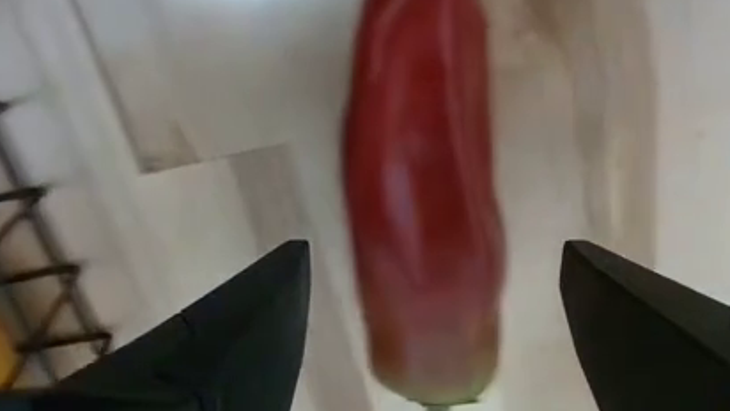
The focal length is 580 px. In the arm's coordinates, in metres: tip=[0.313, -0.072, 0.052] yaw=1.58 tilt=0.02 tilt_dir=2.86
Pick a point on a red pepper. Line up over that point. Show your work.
Red pepper: pixel (427, 232)
Going straight down, the gripper lands at: (439, 212)
Gap right in the image ≈ -0.002 m
Gap up in the image ≈ -0.006 m
Image right, in the arm's axes = (cos(yaw), sin(yaw)) = (cos(1.58), sin(1.58)) = (-0.009, 1.000)
Image up, in the arm's axes = (-sin(yaw), cos(yaw)) = (-1.000, -0.009)
Move = gap right × image right + gap up × image up = -0.002 × (-0.009, 1.000) + (-0.006) × (-1.000, -0.009) = (0.006, -0.002) m
Goal = tip + move = (0.313, -0.072) + (0.006, -0.002) = (0.319, -0.074) m
Length of the move = √(0.006² + (-0.002)²) = 0.006 m
Lined up before moving (within 0.02 m)? 0.006 < 0.02, so yes
